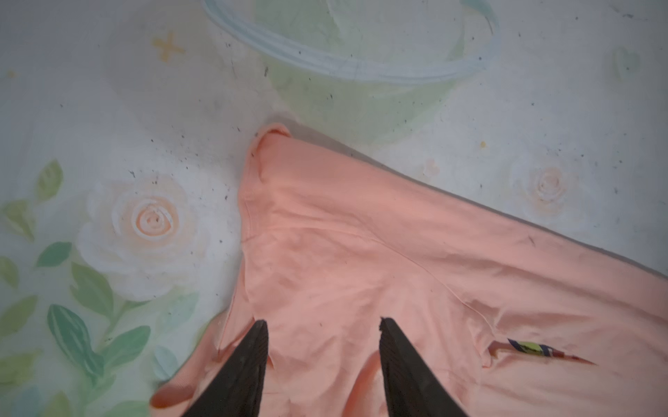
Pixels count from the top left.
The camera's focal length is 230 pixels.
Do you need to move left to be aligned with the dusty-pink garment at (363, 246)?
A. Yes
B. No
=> B
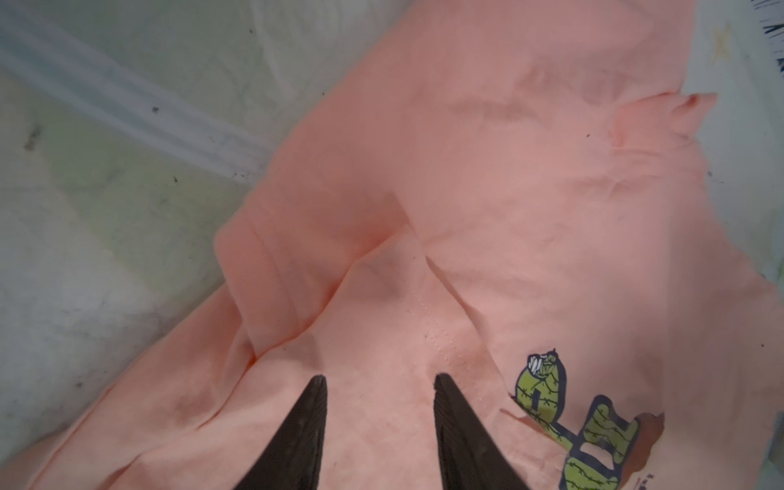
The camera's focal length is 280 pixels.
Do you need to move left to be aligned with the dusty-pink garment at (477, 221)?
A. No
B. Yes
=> A
